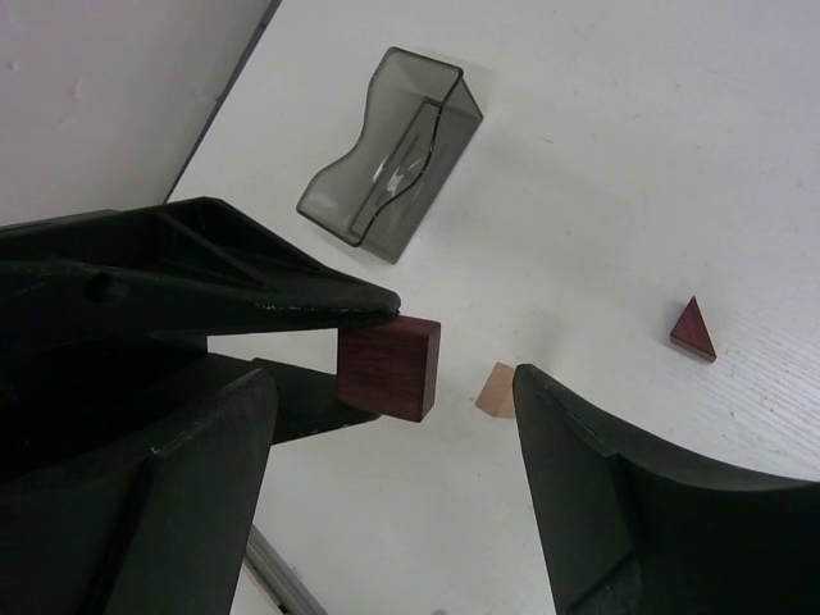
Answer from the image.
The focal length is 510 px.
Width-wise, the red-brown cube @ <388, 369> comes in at 3 centimetres.
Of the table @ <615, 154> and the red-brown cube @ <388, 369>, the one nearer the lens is the red-brown cube.
